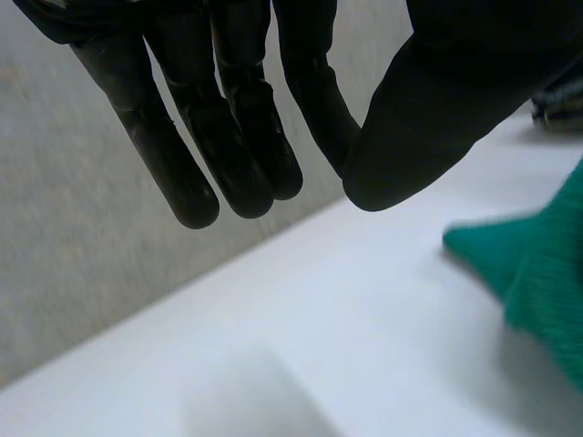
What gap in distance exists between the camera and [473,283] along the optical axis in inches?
13.96

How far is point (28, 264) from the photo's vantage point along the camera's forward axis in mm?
541

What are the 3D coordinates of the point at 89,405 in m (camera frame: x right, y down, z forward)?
(-0.241, 0.219, 0.421)

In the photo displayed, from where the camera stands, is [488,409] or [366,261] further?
[366,261]

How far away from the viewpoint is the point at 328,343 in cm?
35.9

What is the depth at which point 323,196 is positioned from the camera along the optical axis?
29.42 inches

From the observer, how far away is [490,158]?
64.2 cm

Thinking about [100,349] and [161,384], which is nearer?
[161,384]

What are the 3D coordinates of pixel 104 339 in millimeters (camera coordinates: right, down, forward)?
(-307, 192, 579)

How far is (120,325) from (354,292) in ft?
1.366

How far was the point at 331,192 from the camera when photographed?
754 millimetres

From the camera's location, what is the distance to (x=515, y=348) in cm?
27.6

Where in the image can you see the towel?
(536, 274)

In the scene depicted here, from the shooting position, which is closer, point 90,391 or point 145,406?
point 145,406

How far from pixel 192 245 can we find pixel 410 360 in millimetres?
450

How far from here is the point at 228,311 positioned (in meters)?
0.501

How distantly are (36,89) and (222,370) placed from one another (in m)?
0.479

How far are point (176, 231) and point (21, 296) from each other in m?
0.248
